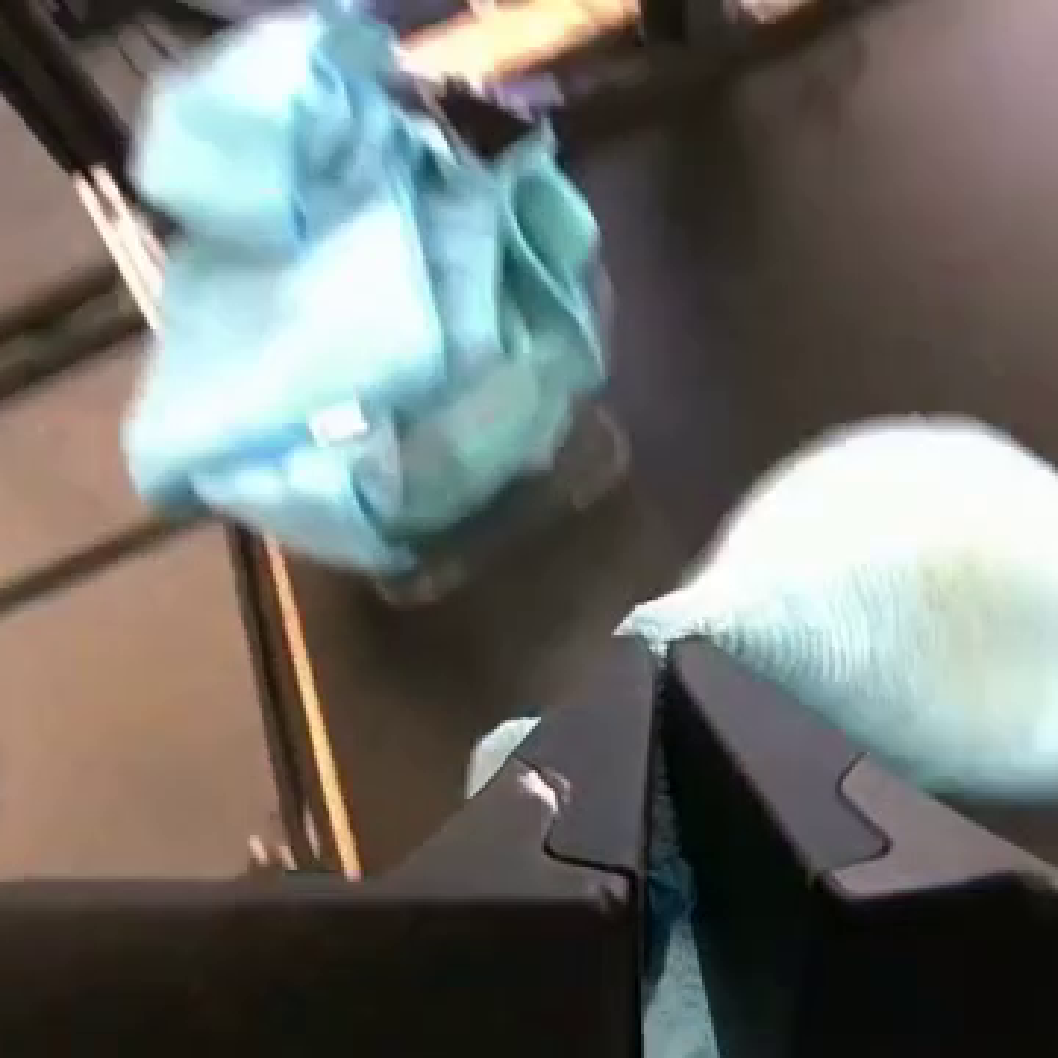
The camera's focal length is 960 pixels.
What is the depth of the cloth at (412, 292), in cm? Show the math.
Real size ≈ 17.9 cm
Endpoints: (162, 284), (590, 298)
Size in the image = √((590 − 162)² + (298 − 284)²) = 428 px
Distance from the camera = focal length × real size / size in the image = 960 × 17.9 / 428 = 40.1 cm
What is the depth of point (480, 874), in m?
0.058
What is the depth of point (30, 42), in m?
0.476
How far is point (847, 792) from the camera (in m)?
0.069
